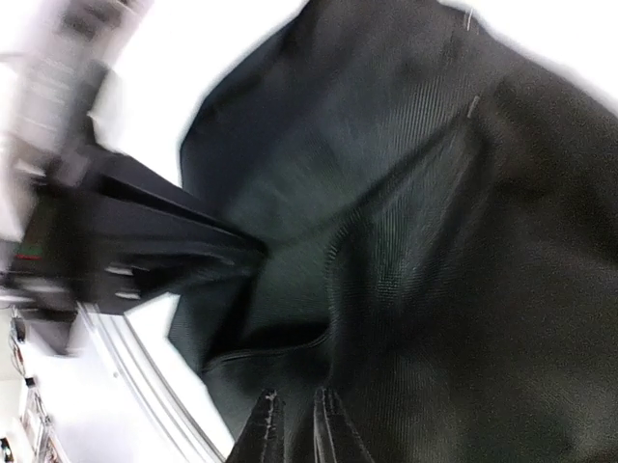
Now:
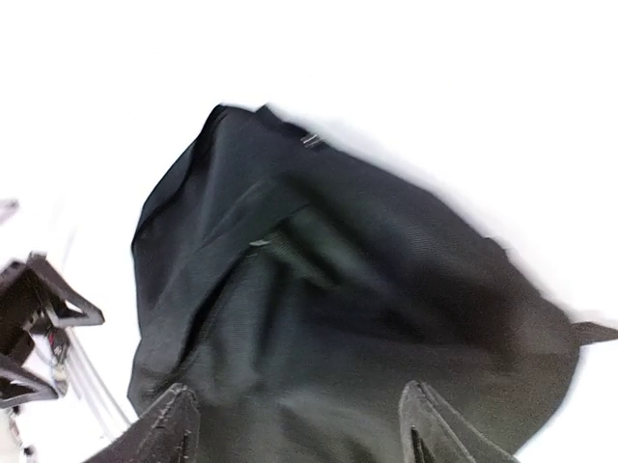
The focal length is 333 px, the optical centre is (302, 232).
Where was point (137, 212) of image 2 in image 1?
[189, 112]
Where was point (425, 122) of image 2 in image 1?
[561, 52]
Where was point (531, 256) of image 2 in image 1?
out of view
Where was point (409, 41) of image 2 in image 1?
out of view
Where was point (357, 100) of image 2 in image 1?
[485, 13]
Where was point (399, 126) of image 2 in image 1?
[533, 49]
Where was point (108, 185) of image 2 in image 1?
[153, 84]
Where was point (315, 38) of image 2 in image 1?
out of view
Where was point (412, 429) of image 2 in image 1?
on the gripper
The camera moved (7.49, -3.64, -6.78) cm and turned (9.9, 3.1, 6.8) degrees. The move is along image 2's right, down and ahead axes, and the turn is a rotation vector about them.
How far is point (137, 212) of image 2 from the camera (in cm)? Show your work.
Match in image 1: (189, 112)
Lens distortion: too large to triangulate
Estimated depth ≈ 47.6 cm
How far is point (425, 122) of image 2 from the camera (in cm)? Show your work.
Match in image 1: (561, 52)
Lens distortion: too large to triangulate
Estimated depth ≈ 30.7 cm
